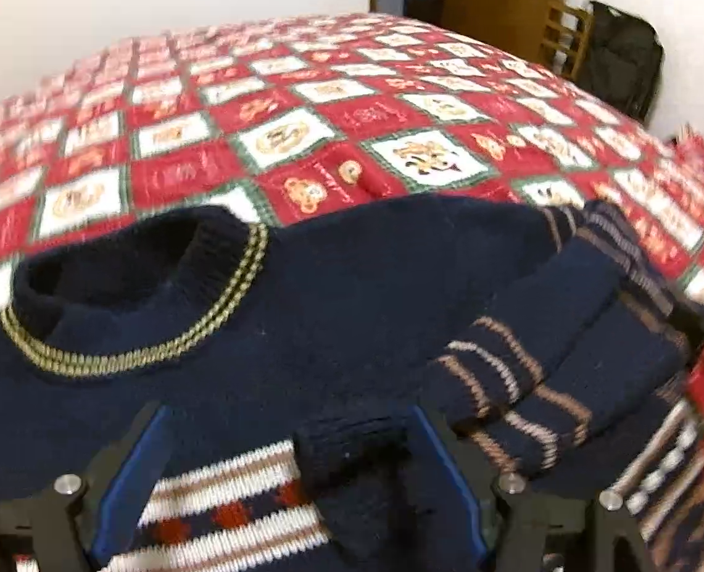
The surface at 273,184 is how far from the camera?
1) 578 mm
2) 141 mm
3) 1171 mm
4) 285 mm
4)
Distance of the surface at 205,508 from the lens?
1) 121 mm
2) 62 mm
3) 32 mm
1)
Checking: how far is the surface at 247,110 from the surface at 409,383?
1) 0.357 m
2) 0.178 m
1)
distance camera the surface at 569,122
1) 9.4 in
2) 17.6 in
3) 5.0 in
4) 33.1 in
2)
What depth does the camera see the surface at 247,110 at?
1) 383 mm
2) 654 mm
1)
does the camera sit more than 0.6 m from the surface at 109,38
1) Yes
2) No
1)
